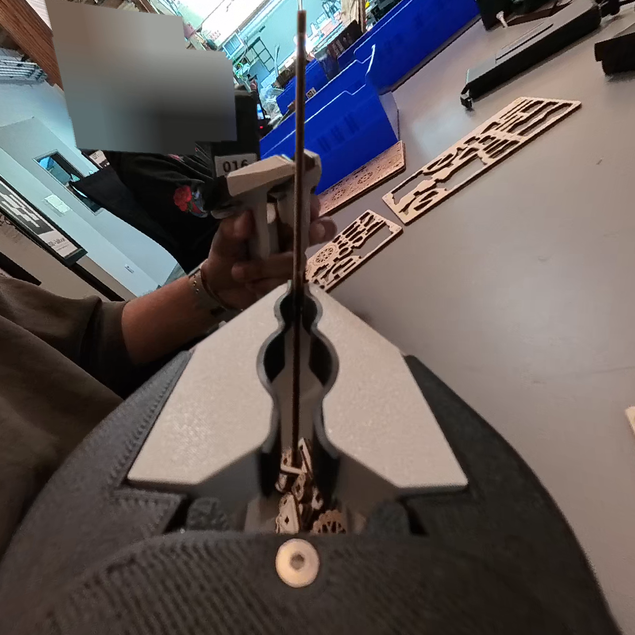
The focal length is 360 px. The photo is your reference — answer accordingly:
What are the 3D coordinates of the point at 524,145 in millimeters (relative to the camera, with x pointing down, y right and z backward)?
(-149, 178, -318)

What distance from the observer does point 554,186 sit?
26.1 centimetres

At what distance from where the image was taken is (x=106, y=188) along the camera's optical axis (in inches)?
47.29

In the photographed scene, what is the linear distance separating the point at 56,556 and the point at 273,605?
3.4 centimetres

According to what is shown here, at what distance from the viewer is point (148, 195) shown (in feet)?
3.790

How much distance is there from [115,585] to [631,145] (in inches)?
13.25

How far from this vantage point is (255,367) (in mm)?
89

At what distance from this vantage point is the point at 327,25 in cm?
481.0

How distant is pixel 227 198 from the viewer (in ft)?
0.794

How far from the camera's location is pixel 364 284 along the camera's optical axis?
1.067 ft

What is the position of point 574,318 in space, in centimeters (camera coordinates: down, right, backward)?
(0.1, 12.8, -18.6)

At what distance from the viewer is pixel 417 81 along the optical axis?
68.7 centimetres

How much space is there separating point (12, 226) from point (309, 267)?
727 millimetres

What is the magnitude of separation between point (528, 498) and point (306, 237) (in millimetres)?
204

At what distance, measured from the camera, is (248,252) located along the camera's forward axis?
0.299 metres

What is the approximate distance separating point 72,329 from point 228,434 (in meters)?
0.385

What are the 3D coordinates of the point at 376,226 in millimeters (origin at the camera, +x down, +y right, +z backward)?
(-96, 60, -380)
